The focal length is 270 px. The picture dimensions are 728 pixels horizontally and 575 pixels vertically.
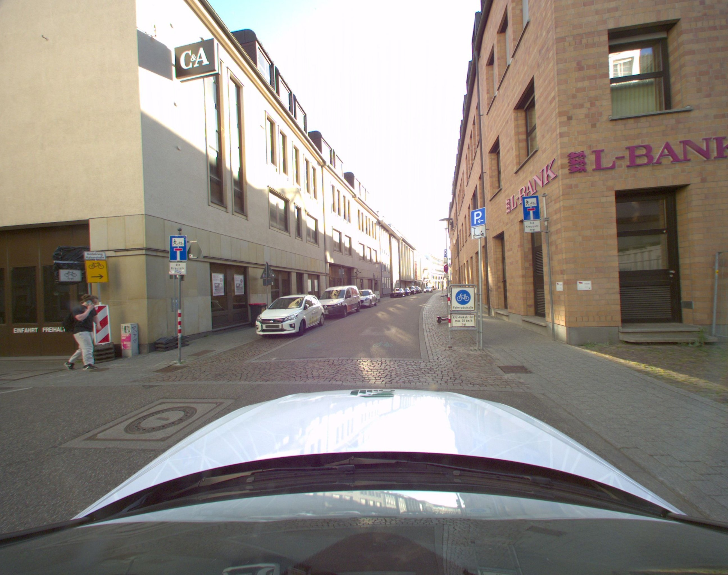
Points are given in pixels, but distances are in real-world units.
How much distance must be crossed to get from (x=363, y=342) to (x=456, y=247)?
103 ft

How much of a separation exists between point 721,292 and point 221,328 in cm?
1455

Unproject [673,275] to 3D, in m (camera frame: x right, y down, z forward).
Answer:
(7.28, -0.25, 6.50)

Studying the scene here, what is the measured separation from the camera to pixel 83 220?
26.7ft

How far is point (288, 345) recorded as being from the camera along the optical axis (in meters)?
7.96

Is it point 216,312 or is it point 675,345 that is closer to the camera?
point 675,345

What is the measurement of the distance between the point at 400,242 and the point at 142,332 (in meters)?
53.2

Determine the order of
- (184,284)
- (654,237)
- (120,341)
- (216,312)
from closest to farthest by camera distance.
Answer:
1. (654,237)
2. (120,341)
3. (184,284)
4. (216,312)

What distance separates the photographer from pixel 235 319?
11788mm

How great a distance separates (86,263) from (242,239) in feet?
17.7

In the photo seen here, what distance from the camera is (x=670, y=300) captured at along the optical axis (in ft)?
21.4

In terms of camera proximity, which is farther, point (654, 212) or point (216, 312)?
point (216, 312)

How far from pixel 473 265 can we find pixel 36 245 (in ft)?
68.4

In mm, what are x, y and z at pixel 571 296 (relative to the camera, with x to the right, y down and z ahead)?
(4880, 241, 6553)

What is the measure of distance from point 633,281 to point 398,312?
10.4 m

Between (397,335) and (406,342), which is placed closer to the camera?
(406,342)

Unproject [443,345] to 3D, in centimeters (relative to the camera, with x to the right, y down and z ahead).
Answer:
(195, 153, 709)

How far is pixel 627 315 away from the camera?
21.9ft

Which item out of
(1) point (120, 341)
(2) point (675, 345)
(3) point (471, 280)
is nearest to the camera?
(2) point (675, 345)

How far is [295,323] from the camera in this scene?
9490 mm

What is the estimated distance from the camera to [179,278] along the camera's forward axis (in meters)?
8.30

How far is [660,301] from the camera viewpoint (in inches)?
259

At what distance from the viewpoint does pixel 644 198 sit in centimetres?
664
